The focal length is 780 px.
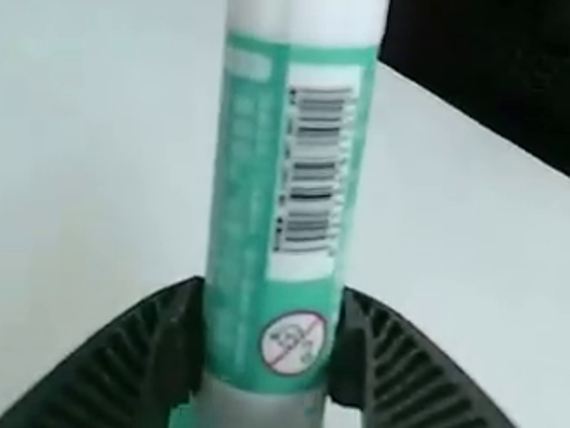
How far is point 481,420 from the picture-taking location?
10.1cm

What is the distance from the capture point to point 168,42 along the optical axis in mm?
410

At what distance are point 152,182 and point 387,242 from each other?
0.114m

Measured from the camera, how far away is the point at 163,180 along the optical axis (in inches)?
14.44

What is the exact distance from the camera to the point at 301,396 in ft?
0.417

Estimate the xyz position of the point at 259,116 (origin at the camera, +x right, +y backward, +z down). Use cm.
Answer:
(-0.4, -10.9, -1.4)

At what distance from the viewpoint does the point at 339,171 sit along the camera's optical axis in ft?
0.373

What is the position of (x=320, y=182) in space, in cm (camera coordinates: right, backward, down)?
(0.5, -11.3, -0.5)

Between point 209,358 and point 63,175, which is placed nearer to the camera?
point 209,358

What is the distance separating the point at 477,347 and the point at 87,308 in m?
0.170

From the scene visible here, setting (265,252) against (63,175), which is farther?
(63,175)

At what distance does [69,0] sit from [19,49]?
0.137 feet

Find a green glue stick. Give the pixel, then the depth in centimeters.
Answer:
(303, 118), 10.9 centimeters

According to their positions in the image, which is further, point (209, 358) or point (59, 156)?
point (59, 156)

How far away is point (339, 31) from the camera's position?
104 millimetres

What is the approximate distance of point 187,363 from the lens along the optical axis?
12.2cm

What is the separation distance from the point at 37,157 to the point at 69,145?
1.6 cm

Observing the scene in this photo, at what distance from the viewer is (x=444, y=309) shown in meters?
0.351
